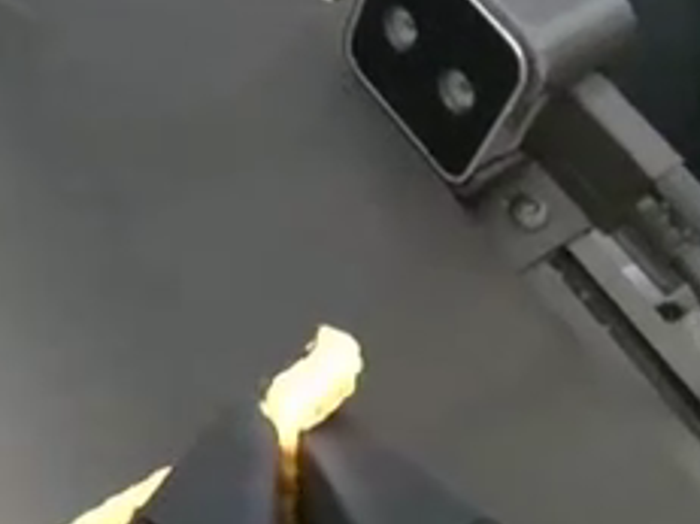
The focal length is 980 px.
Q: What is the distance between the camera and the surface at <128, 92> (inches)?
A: 9
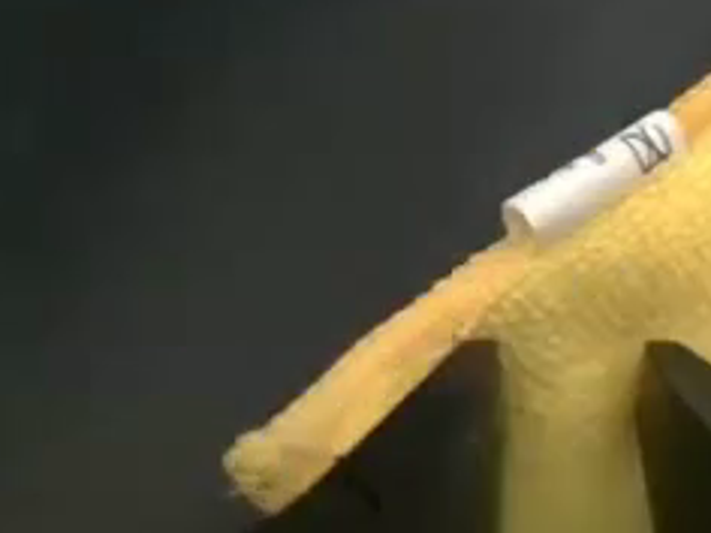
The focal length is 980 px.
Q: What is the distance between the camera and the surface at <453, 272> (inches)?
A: 4
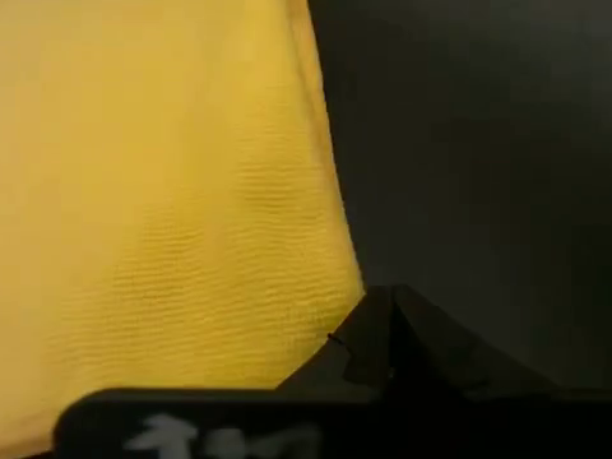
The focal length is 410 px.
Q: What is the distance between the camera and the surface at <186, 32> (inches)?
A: 7
